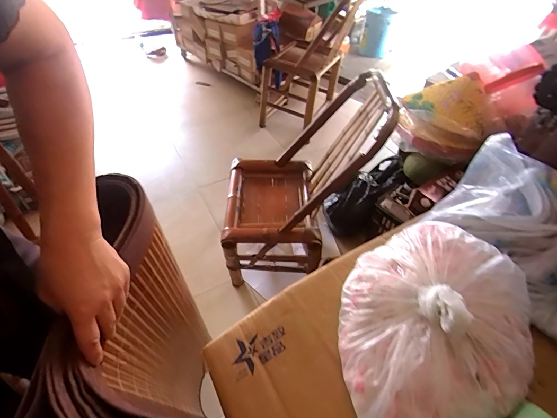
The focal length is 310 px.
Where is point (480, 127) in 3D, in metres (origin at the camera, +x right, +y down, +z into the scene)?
(0.757, -0.304, 1.147)

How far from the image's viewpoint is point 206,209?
155.4 centimetres

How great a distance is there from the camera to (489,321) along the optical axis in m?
0.32

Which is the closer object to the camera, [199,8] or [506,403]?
[506,403]

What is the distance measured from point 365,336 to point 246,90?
7.487 ft

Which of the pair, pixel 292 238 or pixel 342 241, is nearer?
pixel 292 238

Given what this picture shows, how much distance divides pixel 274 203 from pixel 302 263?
0.804 feet

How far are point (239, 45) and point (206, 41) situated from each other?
0.39 m

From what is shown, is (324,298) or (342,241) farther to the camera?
(342,241)

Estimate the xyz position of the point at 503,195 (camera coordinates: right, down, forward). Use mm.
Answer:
(347, -21, 473)

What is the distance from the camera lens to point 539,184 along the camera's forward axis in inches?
19.55

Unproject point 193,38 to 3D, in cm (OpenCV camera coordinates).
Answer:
(-68.0, -135.4, 244.9)

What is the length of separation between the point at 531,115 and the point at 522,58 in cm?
41.8

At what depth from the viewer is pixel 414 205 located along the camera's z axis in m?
1.11

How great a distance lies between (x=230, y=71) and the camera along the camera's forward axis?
2.35 m

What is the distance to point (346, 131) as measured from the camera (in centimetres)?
96.3

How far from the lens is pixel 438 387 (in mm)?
302

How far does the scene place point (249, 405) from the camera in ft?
1.20

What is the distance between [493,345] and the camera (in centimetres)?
31.1

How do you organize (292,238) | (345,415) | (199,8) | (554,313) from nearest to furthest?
1. (345,415)
2. (554,313)
3. (292,238)
4. (199,8)

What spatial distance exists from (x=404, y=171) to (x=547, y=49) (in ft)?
3.08

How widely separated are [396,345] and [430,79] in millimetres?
1607

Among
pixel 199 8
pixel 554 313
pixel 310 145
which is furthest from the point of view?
pixel 199 8
